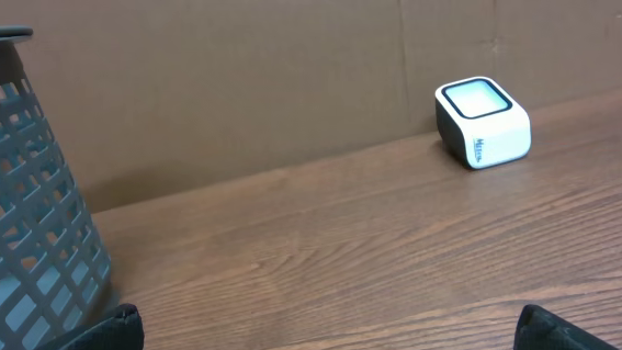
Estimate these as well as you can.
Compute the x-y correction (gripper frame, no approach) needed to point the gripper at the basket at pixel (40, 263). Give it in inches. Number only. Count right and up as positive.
[-8.7, -3.8]
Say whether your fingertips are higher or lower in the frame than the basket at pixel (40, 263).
lower
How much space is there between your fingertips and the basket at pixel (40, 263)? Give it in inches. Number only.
11.3
